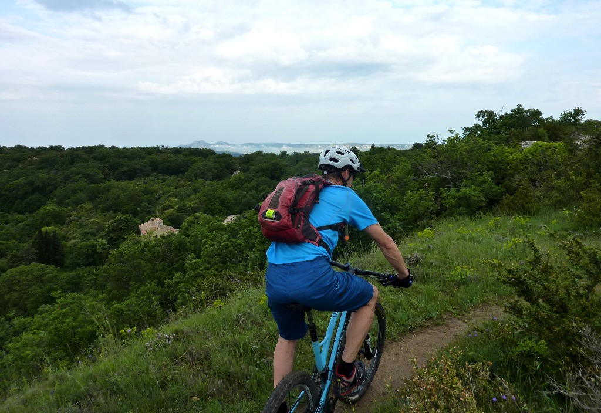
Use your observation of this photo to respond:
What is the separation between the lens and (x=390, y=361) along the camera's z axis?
364cm

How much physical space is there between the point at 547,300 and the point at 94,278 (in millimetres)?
35190

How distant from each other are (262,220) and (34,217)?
8841cm

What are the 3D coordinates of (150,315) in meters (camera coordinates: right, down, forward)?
(-7.43, 5.42, 19.53)

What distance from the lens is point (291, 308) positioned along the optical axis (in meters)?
2.39

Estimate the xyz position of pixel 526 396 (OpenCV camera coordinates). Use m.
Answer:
(1.46, 1.22, 2.54)

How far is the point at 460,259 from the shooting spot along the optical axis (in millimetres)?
5828

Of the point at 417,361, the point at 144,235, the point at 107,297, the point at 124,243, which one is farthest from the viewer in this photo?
the point at 144,235

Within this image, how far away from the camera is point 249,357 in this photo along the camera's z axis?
140 inches

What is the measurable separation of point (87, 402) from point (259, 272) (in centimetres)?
480

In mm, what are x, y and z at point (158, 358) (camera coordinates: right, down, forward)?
(-1276, 1371, 3549)

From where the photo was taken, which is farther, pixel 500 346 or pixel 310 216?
pixel 500 346

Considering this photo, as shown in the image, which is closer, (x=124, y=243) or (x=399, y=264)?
(x=399, y=264)

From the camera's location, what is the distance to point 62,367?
3.93 meters

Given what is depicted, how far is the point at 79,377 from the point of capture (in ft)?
10.9

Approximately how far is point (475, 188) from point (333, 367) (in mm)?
10928

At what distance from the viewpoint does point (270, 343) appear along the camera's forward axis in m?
3.77

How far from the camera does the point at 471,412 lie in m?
1.98

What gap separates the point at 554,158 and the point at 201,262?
1692 centimetres

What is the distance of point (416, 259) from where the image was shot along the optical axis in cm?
585

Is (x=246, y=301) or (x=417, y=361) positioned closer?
(x=417, y=361)

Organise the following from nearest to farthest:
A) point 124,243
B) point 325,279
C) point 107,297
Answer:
point 325,279 < point 107,297 < point 124,243

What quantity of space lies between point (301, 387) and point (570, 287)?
199 centimetres
